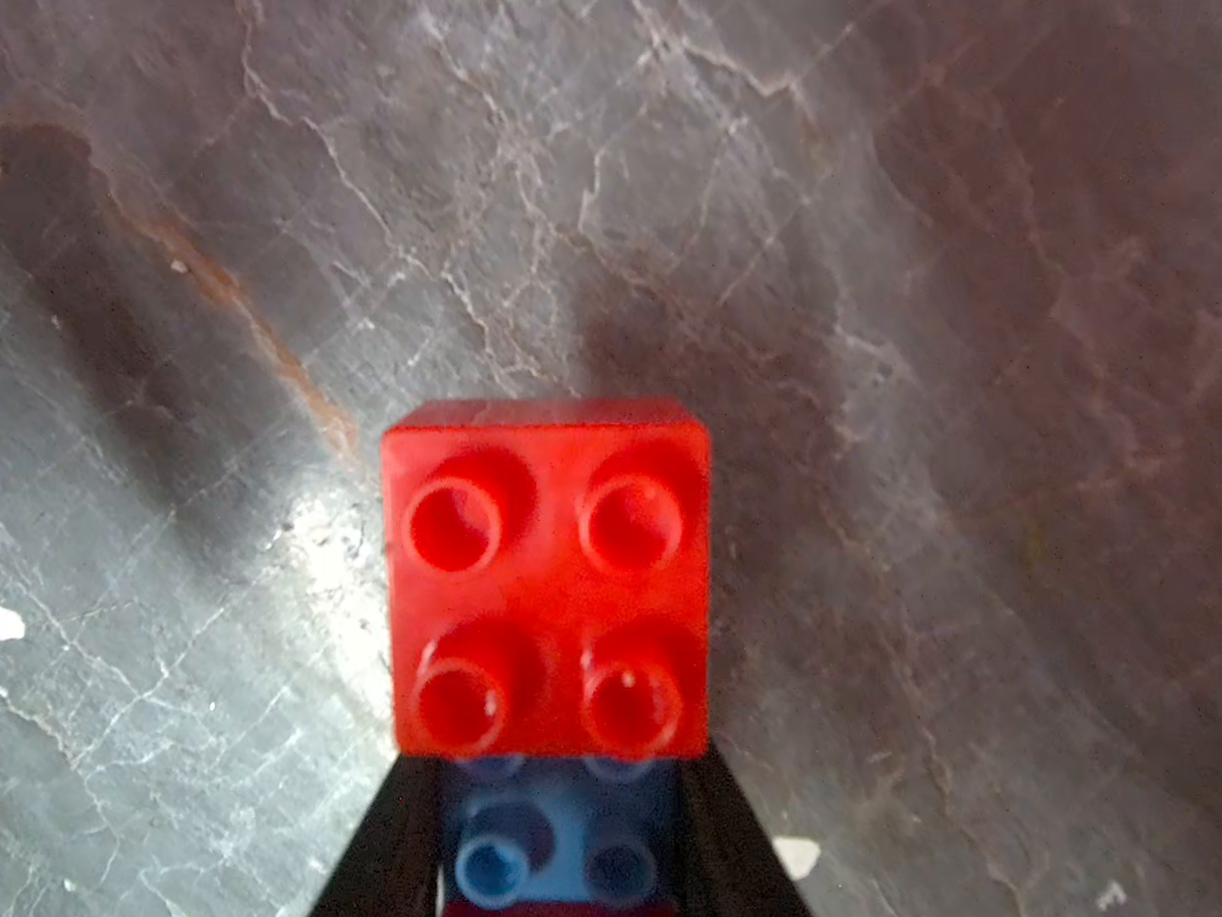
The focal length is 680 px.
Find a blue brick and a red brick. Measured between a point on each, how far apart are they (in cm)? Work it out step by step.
Blue brick: pixel (559, 855), depth: about 8.1 cm
Red brick: pixel (543, 579), depth: about 6.7 cm
Difference across the image: about 3.4 cm
Depth difference = 8.1 - 6.7 = 1.4 cm
Total distance = sqrt(difference across the image^2 + depth difference^2) = sqrt(3.4^2 + 1.4^2) = 3.7 cm
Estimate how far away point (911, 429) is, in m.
0.121
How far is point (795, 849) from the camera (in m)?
0.131
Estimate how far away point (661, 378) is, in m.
0.121
